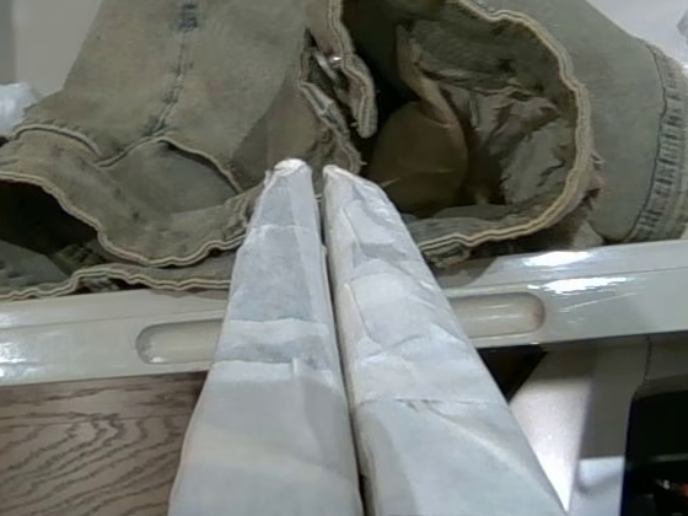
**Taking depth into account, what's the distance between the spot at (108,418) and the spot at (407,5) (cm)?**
68.1 centimeters

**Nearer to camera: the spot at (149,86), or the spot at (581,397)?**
the spot at (149,86)

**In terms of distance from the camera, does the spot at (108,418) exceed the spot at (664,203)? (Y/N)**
Y

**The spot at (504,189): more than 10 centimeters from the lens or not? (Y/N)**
Y

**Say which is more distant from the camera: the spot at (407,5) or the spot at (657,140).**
the spot at (657,140)

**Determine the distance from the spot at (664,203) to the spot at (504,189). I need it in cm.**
14.9 centimeters

